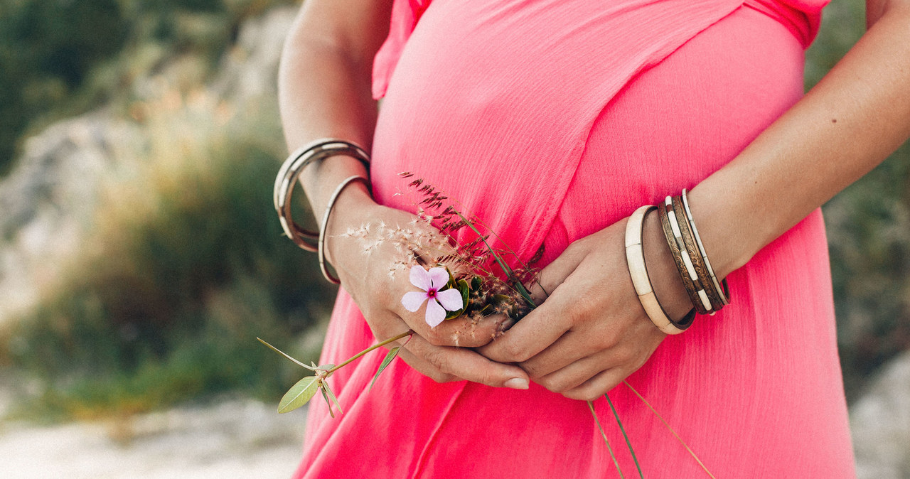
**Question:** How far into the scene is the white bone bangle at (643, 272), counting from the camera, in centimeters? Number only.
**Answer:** 38.3

